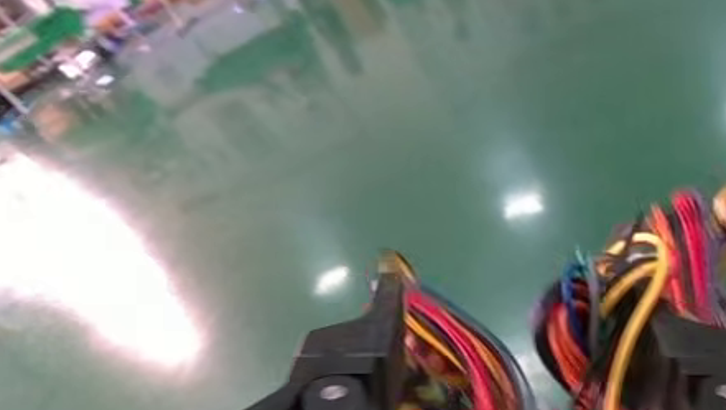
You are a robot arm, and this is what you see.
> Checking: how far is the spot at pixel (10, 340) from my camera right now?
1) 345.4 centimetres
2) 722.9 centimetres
1)
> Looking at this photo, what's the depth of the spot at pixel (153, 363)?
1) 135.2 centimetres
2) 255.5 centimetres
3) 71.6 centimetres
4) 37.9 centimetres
2)
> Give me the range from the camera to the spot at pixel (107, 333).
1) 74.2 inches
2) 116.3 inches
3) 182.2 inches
2)
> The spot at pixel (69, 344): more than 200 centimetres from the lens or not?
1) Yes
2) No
1)
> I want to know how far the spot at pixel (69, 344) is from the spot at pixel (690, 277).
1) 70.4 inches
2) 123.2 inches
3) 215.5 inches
2)
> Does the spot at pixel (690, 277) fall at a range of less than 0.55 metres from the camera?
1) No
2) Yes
2)
